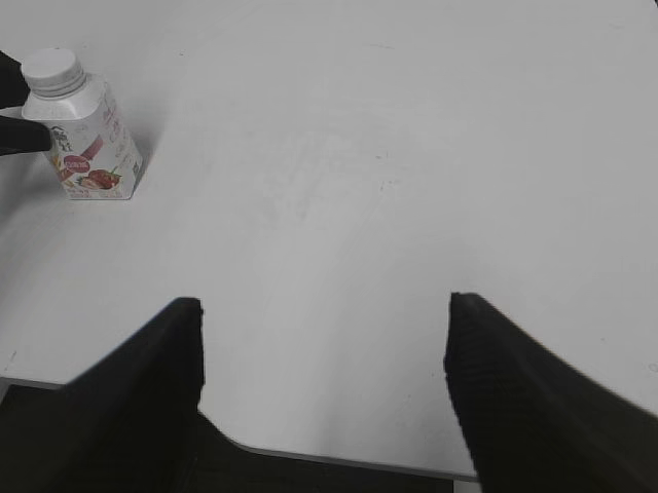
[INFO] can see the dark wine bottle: No
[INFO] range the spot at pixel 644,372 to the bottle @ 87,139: 43.2 cm
